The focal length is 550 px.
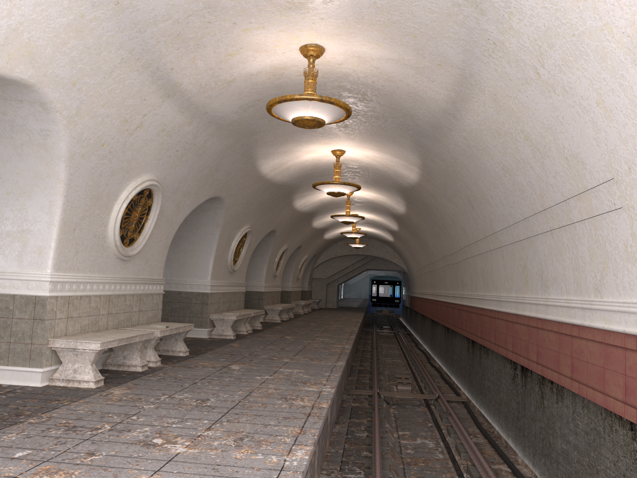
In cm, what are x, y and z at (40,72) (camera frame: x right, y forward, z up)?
(-241, 478, 144)

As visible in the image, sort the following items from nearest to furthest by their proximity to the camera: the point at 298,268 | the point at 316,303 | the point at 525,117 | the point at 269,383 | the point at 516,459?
the point at 525,117
the point at 269,383
the point at 516,459
the point at 298,268
the point at 316,303

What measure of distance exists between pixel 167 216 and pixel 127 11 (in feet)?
14.5

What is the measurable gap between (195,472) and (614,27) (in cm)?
387

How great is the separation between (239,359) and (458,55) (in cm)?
569

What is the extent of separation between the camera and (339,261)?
31.3 metres

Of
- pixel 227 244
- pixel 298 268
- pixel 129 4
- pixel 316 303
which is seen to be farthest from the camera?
pixel 316 303

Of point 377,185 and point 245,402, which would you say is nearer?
point 245,402

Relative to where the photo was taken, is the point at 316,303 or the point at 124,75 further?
the point at 316,303

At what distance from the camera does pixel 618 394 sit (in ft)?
14.9

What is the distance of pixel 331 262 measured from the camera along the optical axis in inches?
1233

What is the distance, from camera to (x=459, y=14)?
188 inches

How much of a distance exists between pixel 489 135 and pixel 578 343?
2.57m

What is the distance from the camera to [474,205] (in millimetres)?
9108

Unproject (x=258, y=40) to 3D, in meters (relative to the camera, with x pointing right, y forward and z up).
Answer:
(-0.67, 6.19, 2.23)

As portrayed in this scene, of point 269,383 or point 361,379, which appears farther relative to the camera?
point 361,379

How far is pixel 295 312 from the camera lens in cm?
2387

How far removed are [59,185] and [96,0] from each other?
2.19 m

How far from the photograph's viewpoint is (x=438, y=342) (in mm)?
17801

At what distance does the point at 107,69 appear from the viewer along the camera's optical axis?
5414 mm

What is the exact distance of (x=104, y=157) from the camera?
6.43m

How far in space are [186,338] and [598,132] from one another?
9222 mm

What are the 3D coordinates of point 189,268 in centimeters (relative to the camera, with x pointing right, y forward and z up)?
(-283, 1210, -65)
